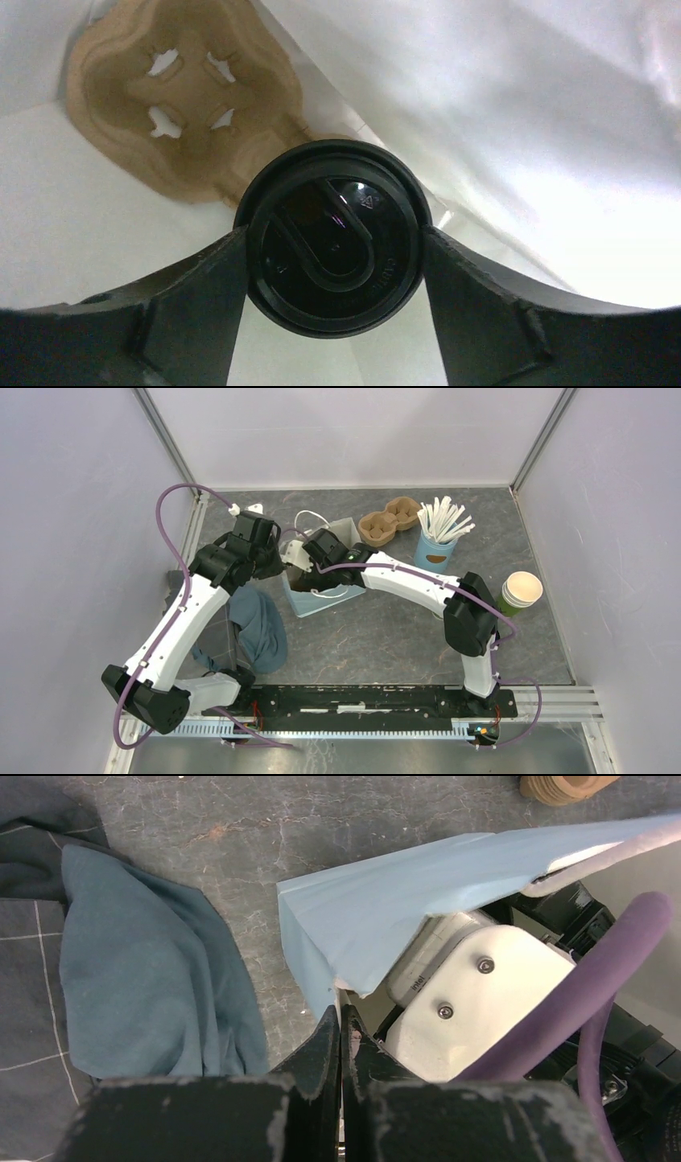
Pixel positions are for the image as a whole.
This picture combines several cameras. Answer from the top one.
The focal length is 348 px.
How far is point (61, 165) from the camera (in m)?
0.20
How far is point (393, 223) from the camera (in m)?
0.14
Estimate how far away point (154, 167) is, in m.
0.22
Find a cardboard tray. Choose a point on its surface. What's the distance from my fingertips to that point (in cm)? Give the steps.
Where the fingertips would meet: pixel (335, 233), depth ≈ 15.0 cm
Cardboard tray: pixel (184, 104), depth ≈ 21.9 cm
Forward = object depth - fingertip depth = 21.9 - 15.0 = 6.9 cm
Right of the fingertips ≈ -9.7 cm
Down from the fingertips ≈ -7.3 cm
Total distance = √(forward² + right² + down²) = √(6.9² + (-9.7)² + (-7.3)²) = 14.0 cm
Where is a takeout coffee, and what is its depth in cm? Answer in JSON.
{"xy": [329, 233], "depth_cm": 14.2}
